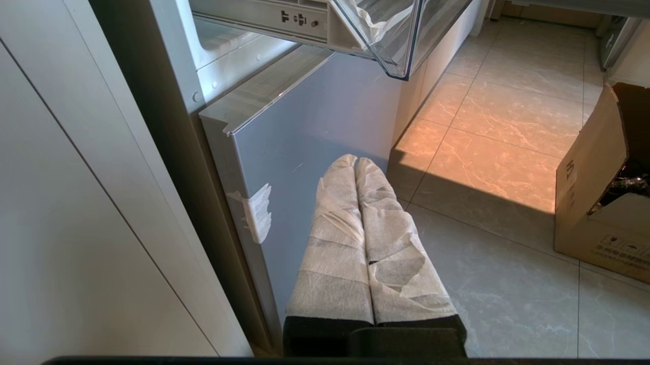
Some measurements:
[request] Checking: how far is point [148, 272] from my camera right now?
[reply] about 42.1 cm
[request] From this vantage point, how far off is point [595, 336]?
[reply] about 94.2 cm
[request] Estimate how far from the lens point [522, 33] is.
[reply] about 237.1 cm
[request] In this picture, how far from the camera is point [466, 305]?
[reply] about 100.3 cm
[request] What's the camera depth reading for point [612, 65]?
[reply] about 204.0 cm
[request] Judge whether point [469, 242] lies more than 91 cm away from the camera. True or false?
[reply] true
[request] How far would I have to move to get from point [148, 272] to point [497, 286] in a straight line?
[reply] about 101.8 cm
